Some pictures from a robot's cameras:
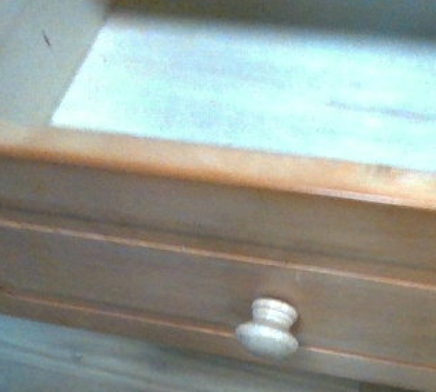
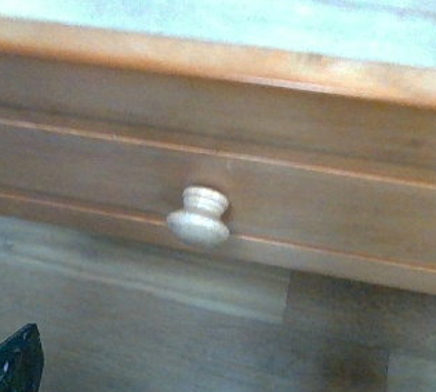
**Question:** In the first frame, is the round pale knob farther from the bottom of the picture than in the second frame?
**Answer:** No

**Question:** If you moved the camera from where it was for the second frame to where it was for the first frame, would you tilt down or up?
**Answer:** Up

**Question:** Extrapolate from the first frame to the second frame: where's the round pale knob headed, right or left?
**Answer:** Left

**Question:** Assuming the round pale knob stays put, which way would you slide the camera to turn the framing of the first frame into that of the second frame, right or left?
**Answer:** Right

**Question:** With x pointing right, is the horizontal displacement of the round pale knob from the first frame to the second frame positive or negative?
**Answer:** Negative

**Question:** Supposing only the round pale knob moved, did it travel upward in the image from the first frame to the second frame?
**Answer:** Yes

